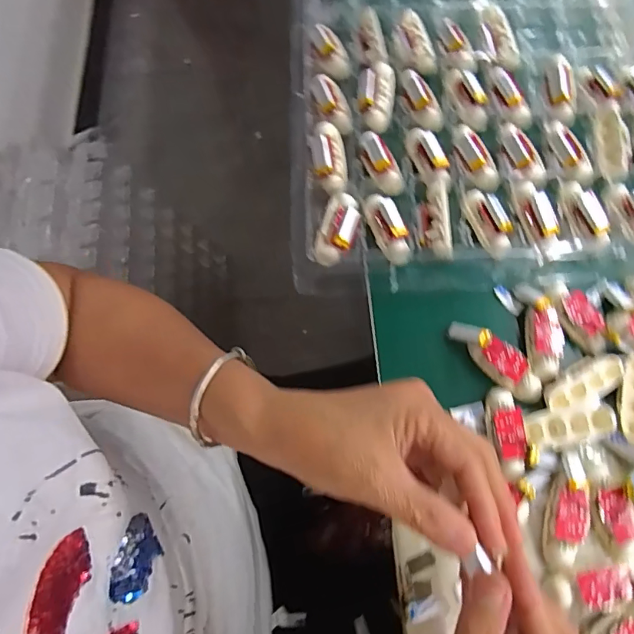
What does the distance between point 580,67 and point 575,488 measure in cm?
39.5

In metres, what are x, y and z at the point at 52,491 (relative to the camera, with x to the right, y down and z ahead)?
(-0.133, 0.091, 0.261)

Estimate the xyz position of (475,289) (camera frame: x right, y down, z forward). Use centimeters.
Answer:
(13.7, -2.3, 37.8)

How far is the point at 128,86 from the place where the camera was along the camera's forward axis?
156.7cm

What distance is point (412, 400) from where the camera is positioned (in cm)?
23.5

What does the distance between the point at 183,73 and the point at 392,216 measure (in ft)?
4.620

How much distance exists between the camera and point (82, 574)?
261 millimetres

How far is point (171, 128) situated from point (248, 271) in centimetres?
59.5

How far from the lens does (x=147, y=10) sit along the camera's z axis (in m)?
1.610

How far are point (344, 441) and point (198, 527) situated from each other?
8.40 inches

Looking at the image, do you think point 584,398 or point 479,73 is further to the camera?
point 479,73

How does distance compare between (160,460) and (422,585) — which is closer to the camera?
(422,585)

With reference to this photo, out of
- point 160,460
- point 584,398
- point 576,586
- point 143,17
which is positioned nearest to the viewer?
point 576,586

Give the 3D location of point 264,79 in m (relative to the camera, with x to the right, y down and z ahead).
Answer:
(-0.144, -0.713, 1.444)

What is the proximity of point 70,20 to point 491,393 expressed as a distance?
1265mm

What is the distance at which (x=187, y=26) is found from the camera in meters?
1.582

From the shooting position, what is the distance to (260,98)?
4.730 ft

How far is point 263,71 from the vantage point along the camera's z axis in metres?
1.450

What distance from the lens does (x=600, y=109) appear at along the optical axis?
0.403 metres

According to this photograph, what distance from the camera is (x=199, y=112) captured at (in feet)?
4.870

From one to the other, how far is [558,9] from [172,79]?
52.57 inches

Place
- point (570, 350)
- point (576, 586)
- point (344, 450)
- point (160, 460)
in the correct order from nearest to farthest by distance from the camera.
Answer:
point (344, 450) < point (576, 586) < point (570, 350) < point (160, 460)

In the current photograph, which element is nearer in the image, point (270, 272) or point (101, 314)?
point (101, 314)
